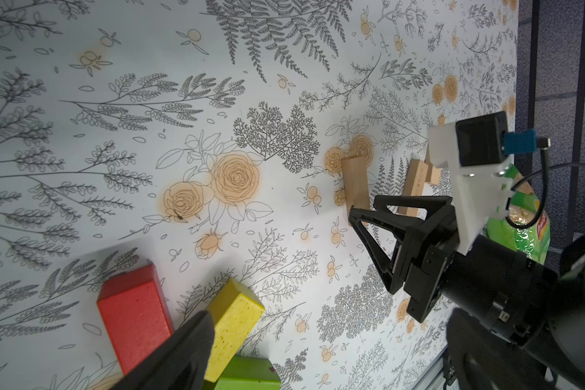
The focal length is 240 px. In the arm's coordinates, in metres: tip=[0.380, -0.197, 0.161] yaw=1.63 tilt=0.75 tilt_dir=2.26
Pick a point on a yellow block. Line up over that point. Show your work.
Yellow block: at (236, 307)
Spot straight below the gripper: (228, 240)
Gap right in the picture ≈ -0.003 m
Gap up in the picture ≈ -0.043 m
Picture right, in the arm's axes = (cos(yaw), sin(yaw)) = (cos(1.63), sin(1.63)) = (-0.059, 0.998)
Picture up, in the arm's axes = (-sin(yaw), cos(yaw)) = (-0.998, -0.059)
Move = gap right * picture right + gap up * picture up = -0.003 * (-0.059, 0.998) + (-0.043) * (-0.998, -0.059) = (0.043, 0.000) m
Goal = tip + move = (0.380, -0.197) + (0.043, 0.000) = (0.423, -0.197) m
Distance to move = sqrt(0.043^2 + 0.000^2) = 0.043 m
Already lined up (within 0.02 m)? 0.043 >= 0.02, so no
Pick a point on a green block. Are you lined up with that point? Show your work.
Green block: at (250, 380)
Spot straight below the gripper: (228, 240)
Gap right in the picture ≈ 0.009 m
Gap up in the picture ≈ -0.107 m
Picture right, in the arm's axes = (cos(yaw), sin(yaw)) = (cos(1.63), sin(1.63)) = (-0.059, 0.998)
Picture up, in the arm's axes = (-sin(yaw), cos(yaw)) = (-0.998, -0.059)
Move = gap right * picture right + gap up * picture up = 0.009 * (-0.059, 0.998) + (-0.107) * (-0.998, -0.059) = (0.106, 0.015) m
Goal = tip + move = (0.380, -0.197) + (0.106, 0.015) = (0.486, -0.182) m
Distance to move = sqrt(0.106^2 + 0.015^2) = 0.107 m
Lined up (within 0.02 m)? 0.107 >= 0.02, so no
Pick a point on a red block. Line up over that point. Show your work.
Red block: at (131, 302)
Spot straight below the gripper: (228, 240)
Gap right in the picture ≈ -0.064 m
Gap up in the picture ≈ -0.020 m
Picture right, in the arm's axes = (cos(yaw), sin(yaw)) = (cos(1.63), sin(1.63)) = (-0.059, 0.998)
Picture up, in the arm's axes = (-sin(yaw), cos(yaw)) = (-0.998, -0.059)
Move = gap right * picture right + gap up * picture up = -0.064 * (-0.059, 0.998) + (-0.020) * (-0.998, -0.059) = (0.024, -0.063) m
Goal = tip + move = (0.380, -0.197) + (0.024, -0.063) = (0.404, -0.260) m
Distance to move = sqrt(0.024^2 + (-0.063)^2) = 0.067 m
Already lined up (within 0.02 m)? 0.067 >= 0.02, so no
